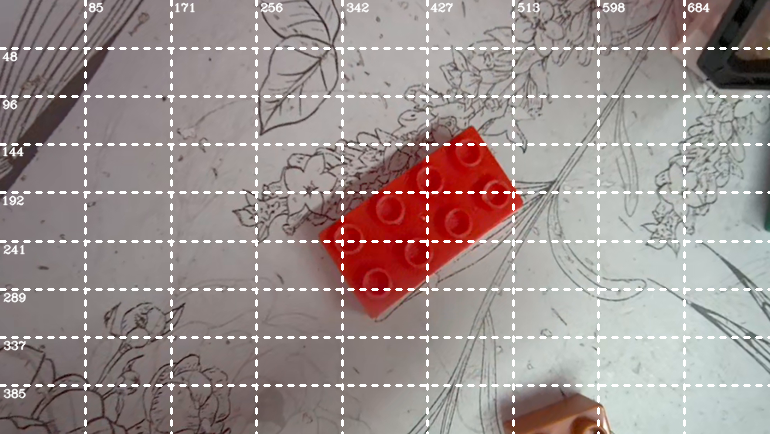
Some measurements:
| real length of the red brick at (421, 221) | 6.3 centimeters |
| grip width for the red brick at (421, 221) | 3.2 centimeters |
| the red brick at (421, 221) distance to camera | 17.3 centimeters |
